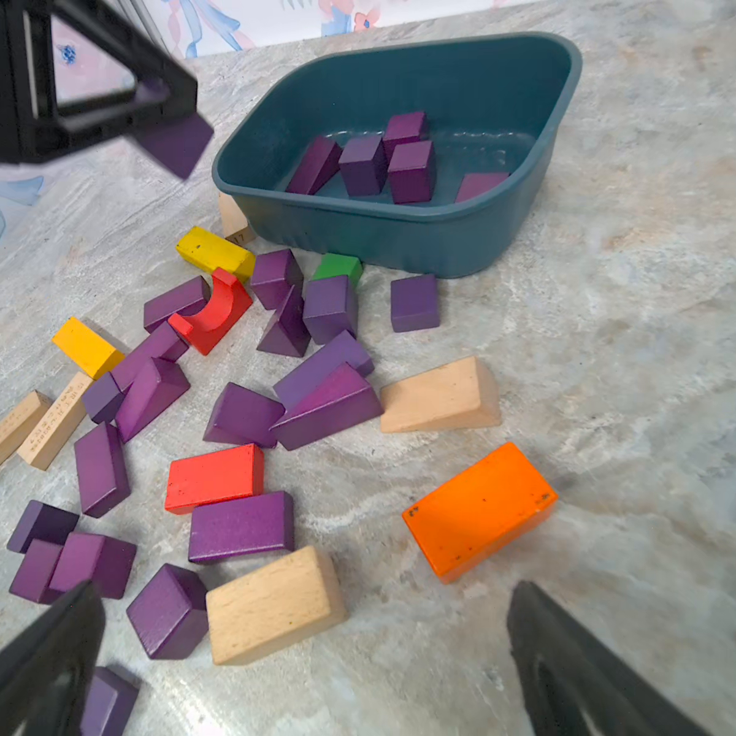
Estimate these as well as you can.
A hand sweeping in sideways from the right side of the frame would come level with which one first, the orange block near (498, 499) or the tan block near (281, 604)?
[a] the orange block [b] the tan block
Answer: a
Rotate the picture 270 degrees clockwise. Does the purple cube near (237, 527) end up above or below the orange block near (498, 499)?
[a] below [b] above
Answer: a
